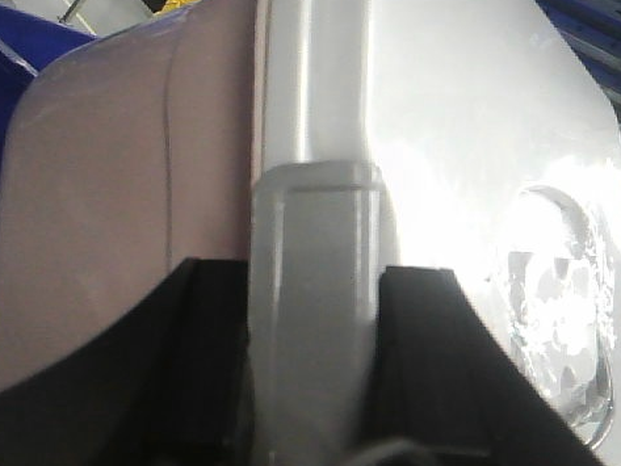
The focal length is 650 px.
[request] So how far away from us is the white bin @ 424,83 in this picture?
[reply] 5.4 in
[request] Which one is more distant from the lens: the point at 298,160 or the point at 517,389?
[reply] the point at 298,160
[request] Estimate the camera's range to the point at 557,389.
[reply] 8.4 in
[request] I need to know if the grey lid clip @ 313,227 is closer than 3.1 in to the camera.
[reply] no
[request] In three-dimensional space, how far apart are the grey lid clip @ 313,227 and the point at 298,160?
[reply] 0.7 in
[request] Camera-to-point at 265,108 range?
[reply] 4.5 in
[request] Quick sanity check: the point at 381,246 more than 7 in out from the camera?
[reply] no
